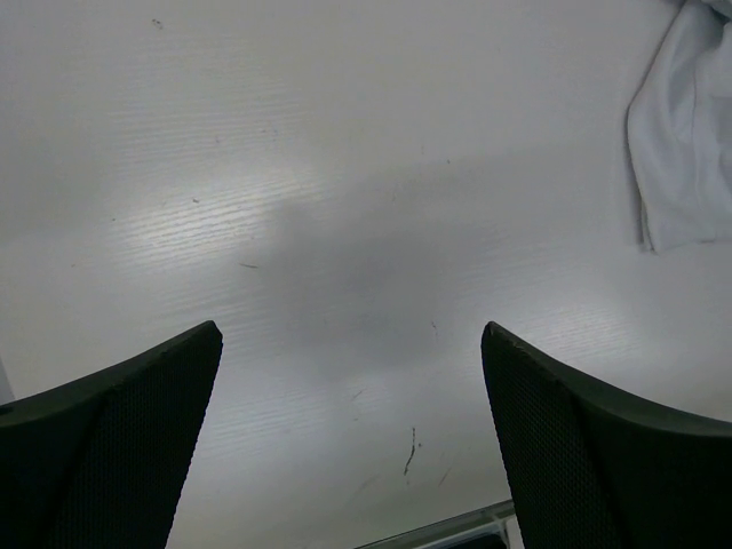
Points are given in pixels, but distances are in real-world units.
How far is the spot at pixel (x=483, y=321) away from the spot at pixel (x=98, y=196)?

About 11.4 inches.

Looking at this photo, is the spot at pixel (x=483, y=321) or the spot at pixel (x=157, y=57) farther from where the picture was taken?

The spot at pixel (x=483, y=321) is further away.

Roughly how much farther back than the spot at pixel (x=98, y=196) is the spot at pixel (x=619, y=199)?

Estimated 2.7 inches.

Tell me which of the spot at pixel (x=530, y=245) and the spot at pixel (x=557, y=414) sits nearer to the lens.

The spot at pixel (x=557, y=414) is closer to the camera.

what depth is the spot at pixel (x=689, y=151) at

Looks like 14.5 inches.

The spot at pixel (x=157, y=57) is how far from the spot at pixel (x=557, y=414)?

It comes to 12.5 inches.

